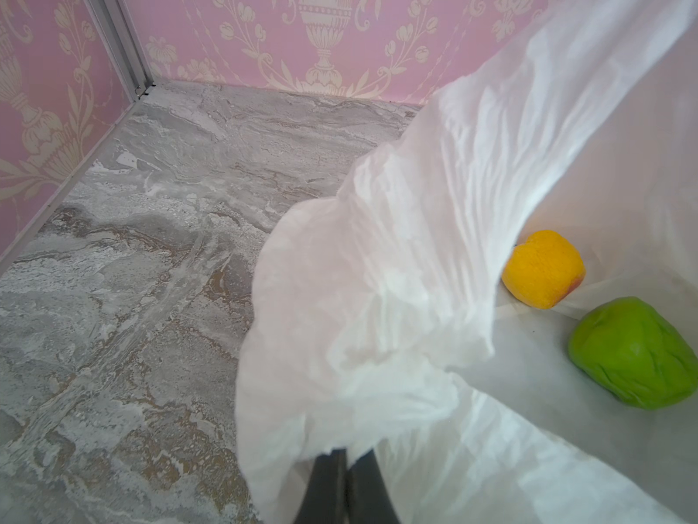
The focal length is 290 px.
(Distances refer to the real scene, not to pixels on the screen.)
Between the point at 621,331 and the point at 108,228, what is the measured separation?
472mm

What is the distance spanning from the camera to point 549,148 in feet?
0.272

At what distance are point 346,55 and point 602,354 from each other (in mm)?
516

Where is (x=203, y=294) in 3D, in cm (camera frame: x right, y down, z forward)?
(-13.7, 2.8, 27.5)

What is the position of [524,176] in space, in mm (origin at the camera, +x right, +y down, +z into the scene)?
(49, -22, 82)

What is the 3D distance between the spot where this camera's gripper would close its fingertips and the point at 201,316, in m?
0.212

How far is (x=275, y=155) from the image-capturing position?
402mm

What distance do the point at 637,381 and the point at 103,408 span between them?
391mm

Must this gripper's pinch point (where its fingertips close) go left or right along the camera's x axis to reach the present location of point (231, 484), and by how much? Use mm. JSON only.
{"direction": "left", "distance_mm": 77}

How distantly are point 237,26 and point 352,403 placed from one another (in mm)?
575

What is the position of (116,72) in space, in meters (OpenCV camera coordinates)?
(-0.386, -0.294, 0.479)

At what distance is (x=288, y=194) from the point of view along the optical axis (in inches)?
14.20

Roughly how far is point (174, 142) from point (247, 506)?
401mm

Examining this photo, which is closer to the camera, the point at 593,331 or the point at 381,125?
the point at 593,331

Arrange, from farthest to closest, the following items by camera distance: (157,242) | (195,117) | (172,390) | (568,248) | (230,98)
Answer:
(230,98), (195,117), (157,242), (568,248), (172,390)

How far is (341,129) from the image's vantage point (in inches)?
17.87

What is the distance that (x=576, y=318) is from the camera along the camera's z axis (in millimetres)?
291

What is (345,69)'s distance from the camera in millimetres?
510

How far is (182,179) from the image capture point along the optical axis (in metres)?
0.357

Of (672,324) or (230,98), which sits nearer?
(672,324)

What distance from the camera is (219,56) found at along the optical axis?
498mm

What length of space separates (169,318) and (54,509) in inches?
4.96

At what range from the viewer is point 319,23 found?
461mm

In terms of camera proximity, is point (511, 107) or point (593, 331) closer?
point (511, 107)

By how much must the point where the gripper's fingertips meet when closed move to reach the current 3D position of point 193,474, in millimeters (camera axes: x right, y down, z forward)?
(-104, 84, 105)

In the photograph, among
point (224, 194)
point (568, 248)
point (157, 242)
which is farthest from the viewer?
point (224, 194)

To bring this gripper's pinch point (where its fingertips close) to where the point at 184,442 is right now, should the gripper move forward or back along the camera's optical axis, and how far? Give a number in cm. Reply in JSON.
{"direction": "forward", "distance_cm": 11.4}
